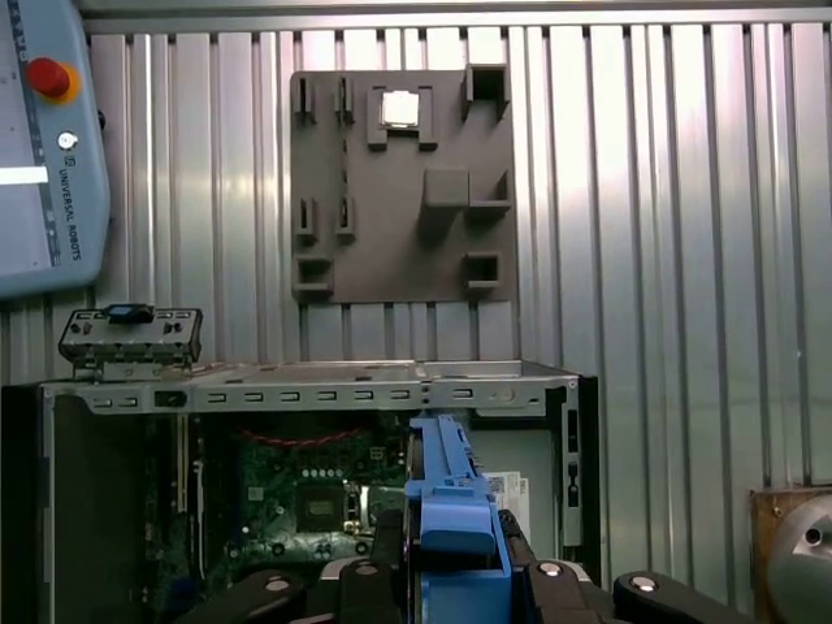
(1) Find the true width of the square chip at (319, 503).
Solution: ~4.2 centimetres
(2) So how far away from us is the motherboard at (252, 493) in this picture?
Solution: ~45.7 centimetres
